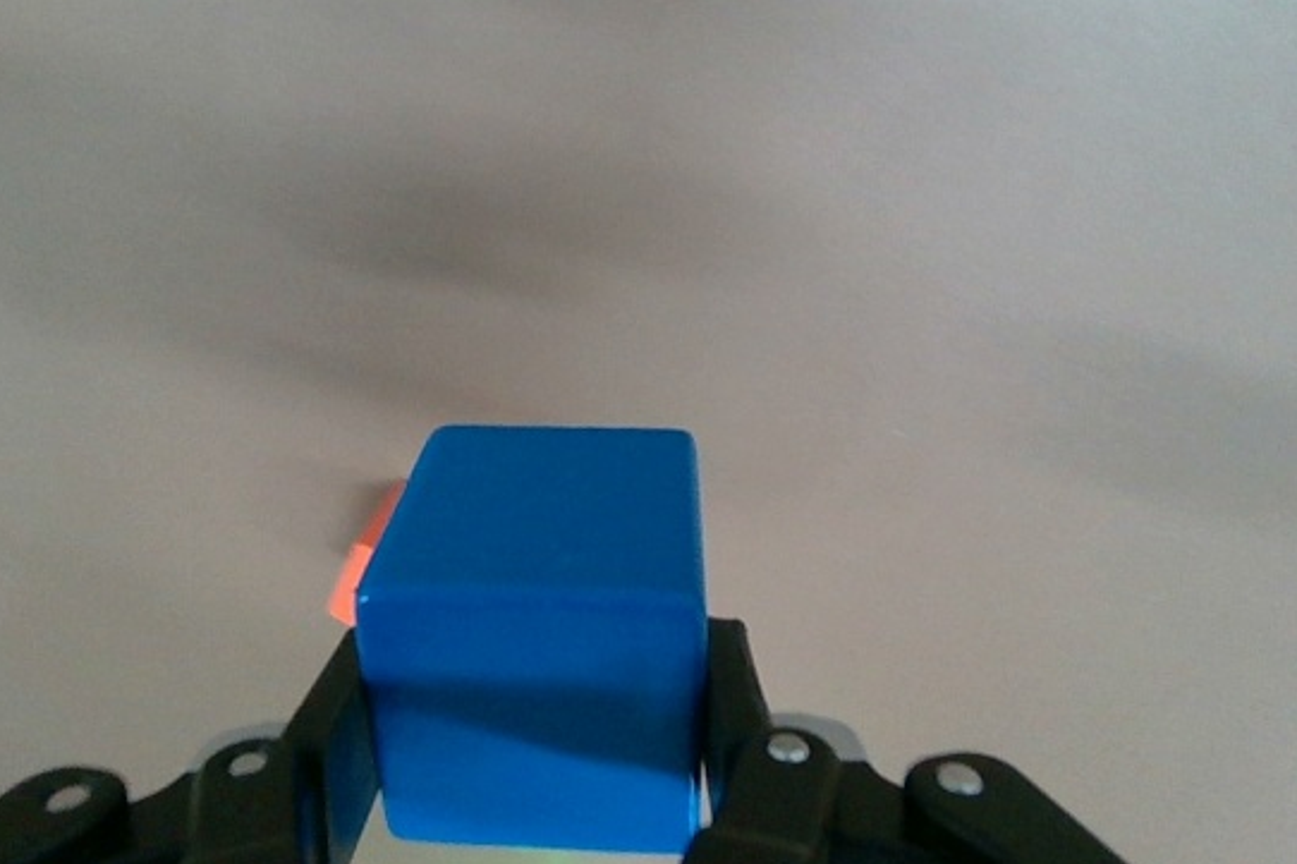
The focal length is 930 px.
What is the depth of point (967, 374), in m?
0.353
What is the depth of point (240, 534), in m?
0.481
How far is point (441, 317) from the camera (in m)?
0.395
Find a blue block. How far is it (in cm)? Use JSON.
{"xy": [532, 592], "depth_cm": 12.9}
